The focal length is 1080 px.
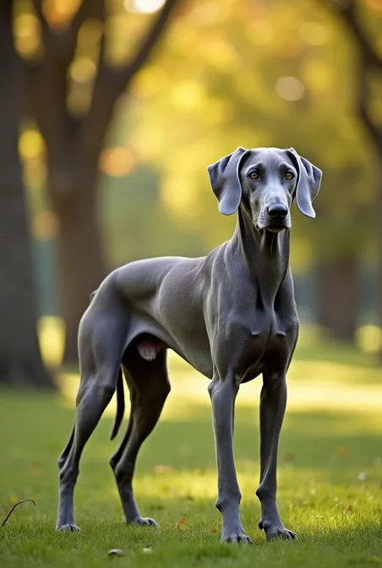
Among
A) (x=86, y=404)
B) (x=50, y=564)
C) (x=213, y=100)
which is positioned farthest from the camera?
(x=213, y=100)

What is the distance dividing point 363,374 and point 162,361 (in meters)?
14.9

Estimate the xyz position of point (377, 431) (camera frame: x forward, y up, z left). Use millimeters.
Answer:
(13184, -1792, -2265)

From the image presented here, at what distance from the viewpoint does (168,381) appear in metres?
7.39

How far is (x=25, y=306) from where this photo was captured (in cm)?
1741

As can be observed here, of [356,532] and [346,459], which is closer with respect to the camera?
[356,532]

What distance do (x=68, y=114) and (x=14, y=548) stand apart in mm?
17317

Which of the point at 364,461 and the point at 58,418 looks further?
the point at 58,418

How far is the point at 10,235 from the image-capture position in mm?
17409

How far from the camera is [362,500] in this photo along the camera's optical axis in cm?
776

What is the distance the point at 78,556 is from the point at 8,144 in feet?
41.6

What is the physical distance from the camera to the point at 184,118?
113 ft

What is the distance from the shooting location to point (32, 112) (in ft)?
72.3

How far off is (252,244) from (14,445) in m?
6.50

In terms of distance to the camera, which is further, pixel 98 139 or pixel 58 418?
pixel 98 139

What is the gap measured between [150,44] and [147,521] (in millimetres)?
15298

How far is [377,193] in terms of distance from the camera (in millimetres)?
30085

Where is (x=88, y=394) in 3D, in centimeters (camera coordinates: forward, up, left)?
(698, -71, 66)

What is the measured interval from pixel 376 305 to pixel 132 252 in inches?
831

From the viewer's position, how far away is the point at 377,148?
80.7 feet

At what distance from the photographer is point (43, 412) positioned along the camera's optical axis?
14795mm

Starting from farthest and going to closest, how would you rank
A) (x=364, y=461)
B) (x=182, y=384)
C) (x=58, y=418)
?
(x=182, y=384), (x=58, y=418), (x=364, y=461)

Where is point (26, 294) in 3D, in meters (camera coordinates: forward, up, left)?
(17.46, -0.17, 2.65)
